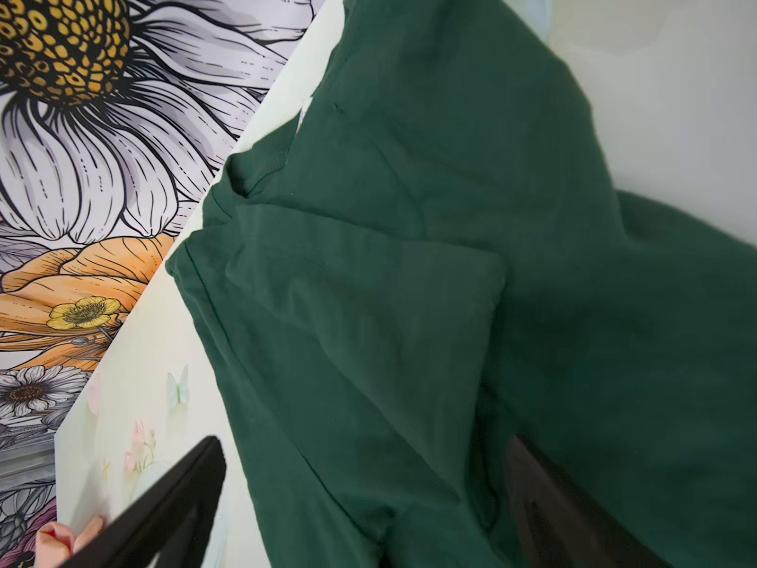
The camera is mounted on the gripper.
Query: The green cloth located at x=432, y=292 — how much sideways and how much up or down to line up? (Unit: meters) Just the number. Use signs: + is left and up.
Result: -0.029, 0.017
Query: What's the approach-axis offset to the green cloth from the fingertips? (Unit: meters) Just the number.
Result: 0.062
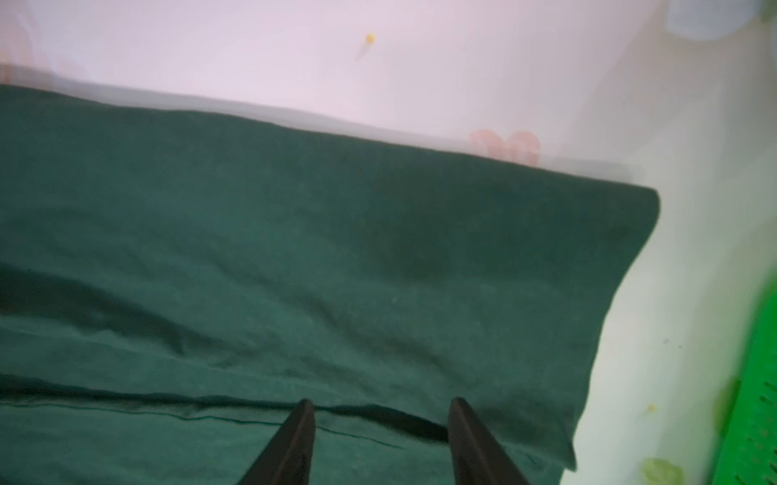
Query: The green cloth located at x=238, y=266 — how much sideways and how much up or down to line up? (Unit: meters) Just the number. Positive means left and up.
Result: 0.082, 0.013
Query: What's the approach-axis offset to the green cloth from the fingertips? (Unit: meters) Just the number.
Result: 0.071
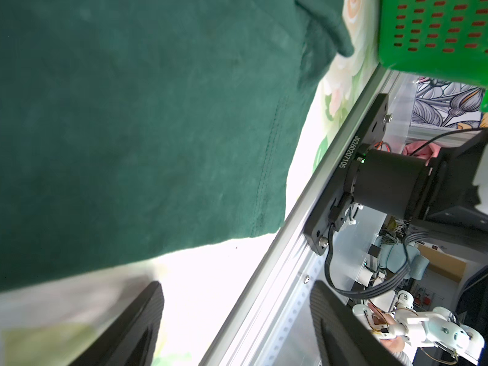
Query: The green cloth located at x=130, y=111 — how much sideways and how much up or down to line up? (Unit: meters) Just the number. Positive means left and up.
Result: 0.036, 0.076
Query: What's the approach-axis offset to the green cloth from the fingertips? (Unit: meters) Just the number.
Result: 0.007
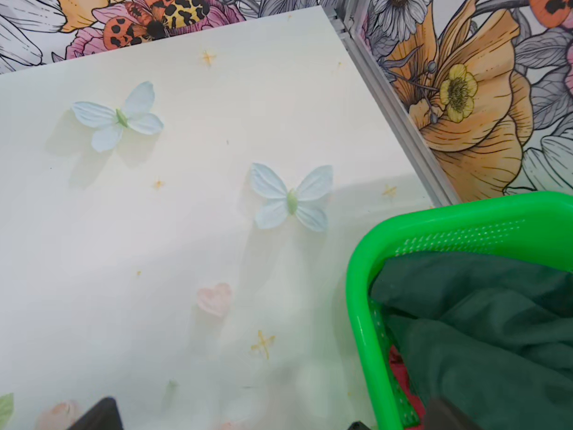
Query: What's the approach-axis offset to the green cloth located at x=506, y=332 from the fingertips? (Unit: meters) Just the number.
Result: 0.128
